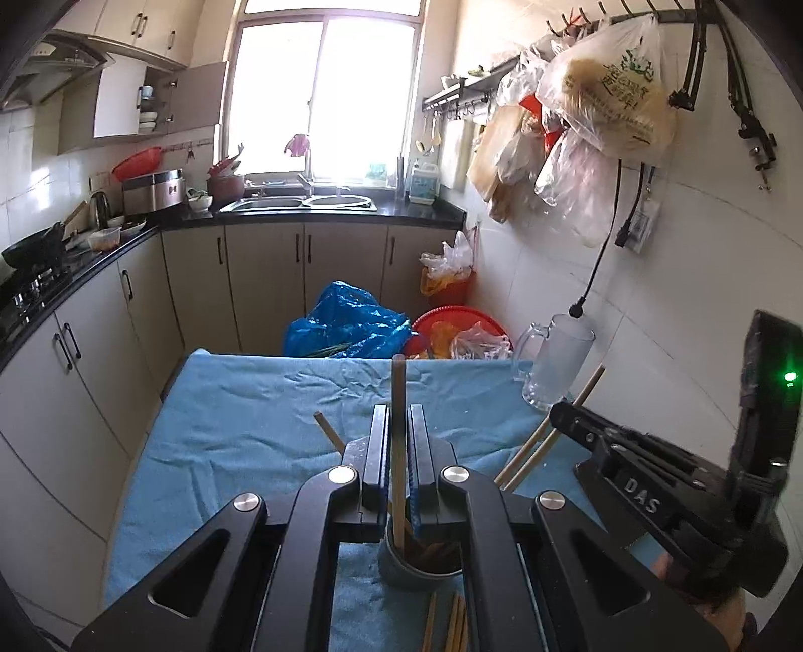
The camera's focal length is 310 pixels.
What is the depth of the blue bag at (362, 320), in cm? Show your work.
Actual span ≈ 29.7 cm
Opposite edges: (298, 319), (410, 321)
Apparent span = sqrt((410 - 298)^2 + (321 - 319)^2) = 112 px
Distance from the camera = focal length * actual span / apparent span = 310 * 29.7 / 112 = 82.2 cm
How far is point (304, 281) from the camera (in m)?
1.35
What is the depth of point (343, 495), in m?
0.07
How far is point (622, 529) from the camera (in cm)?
27.3
